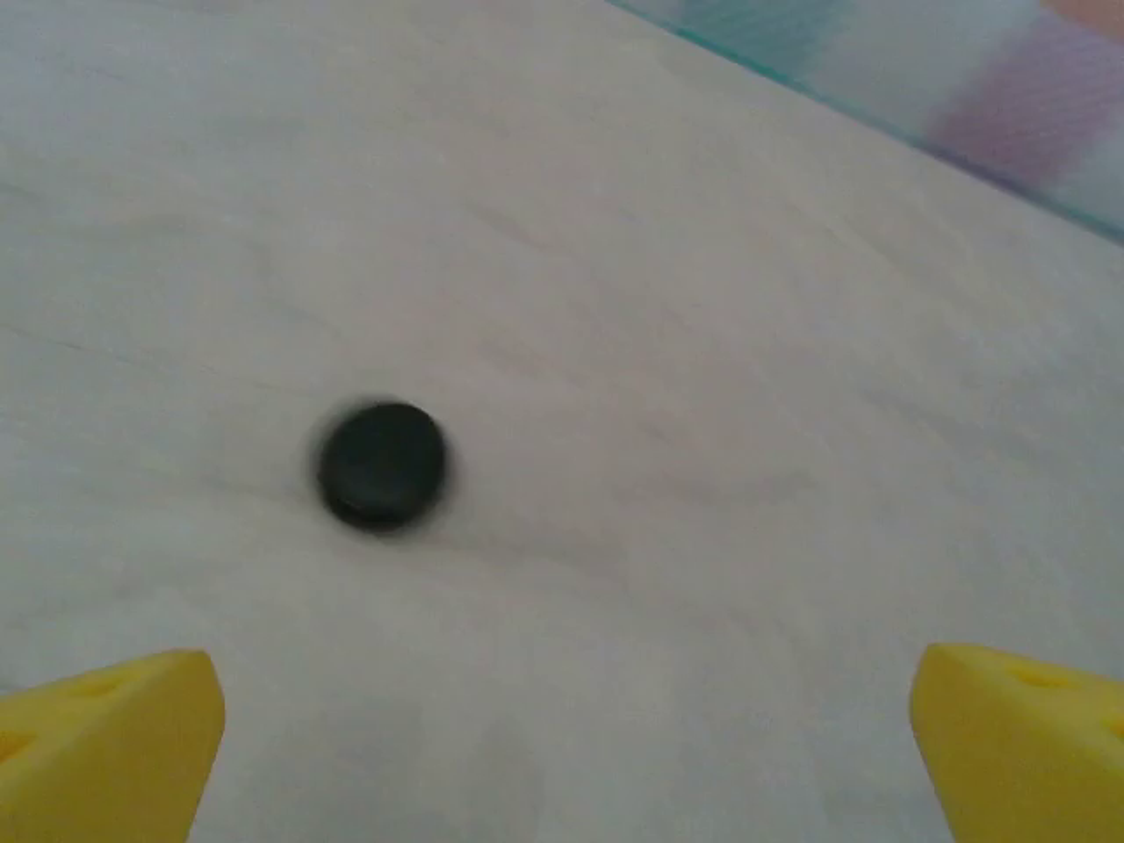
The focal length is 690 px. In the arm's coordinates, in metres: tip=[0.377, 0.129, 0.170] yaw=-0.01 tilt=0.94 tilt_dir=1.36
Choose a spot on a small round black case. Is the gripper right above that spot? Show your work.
Small round black case: pixel (381, 464)
Where the gripper would land: (443, 731)
Offset right in the image ≈ -0.029 m
Offset up in the image ≈ 0.085 m
Image right, in the arm's axes = (cos(yaw), sin(yaw)) = (cos(-0.01), sin(-0.01)) = (1.000, -0.010)
Image up, in the arm's axes = (-sin(yaw), cos(yaw)) = (0.010, 1.000)
Move = offset right · image right + offset up · image up = -0.029 · (1.000, -0.010) + 0.085 · (0.010, 1.000) = (-0.028, 0.085) m
New position = tip + move = (0.377, 0.129) + (-0.028, 0.085) = (0.349, 0.214) m
Length of the move = √((-0.028)² + 0.085²) = 0.089 m
Lined up (within 0.02 m)? 0.089 ≥ 0.02, so no
